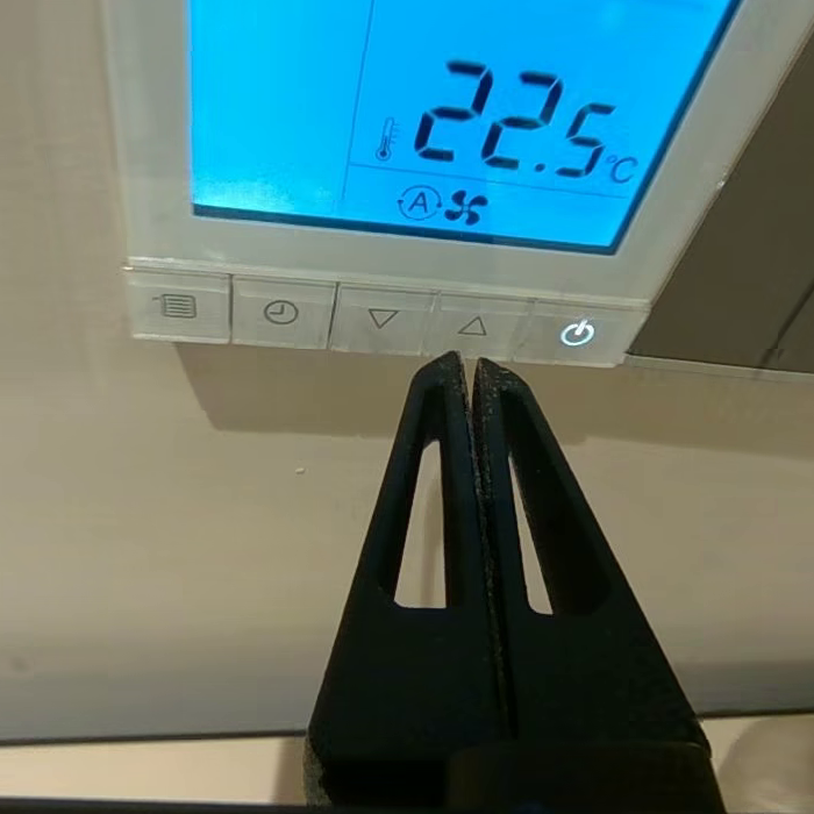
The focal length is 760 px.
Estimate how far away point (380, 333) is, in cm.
12.7
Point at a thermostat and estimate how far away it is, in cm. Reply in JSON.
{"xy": [429, 152], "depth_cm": 10.5}
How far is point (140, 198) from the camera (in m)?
0.105
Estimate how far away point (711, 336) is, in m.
0.139
